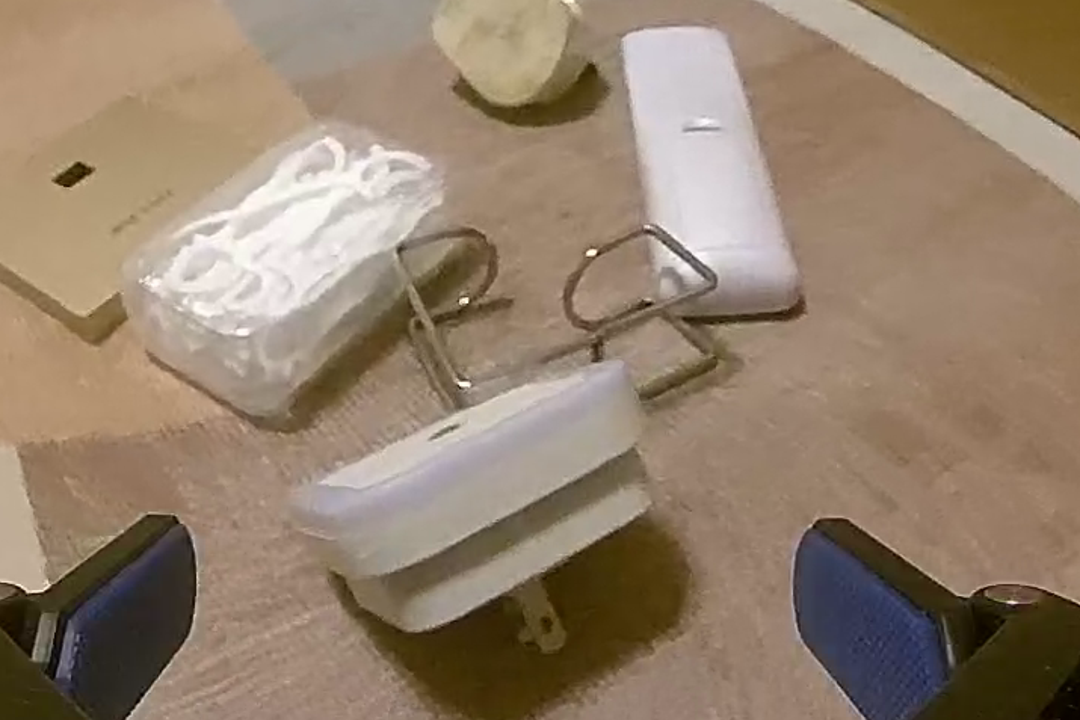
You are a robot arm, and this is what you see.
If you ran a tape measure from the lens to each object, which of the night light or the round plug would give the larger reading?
the round plug
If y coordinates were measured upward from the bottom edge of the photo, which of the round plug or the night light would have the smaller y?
the night light
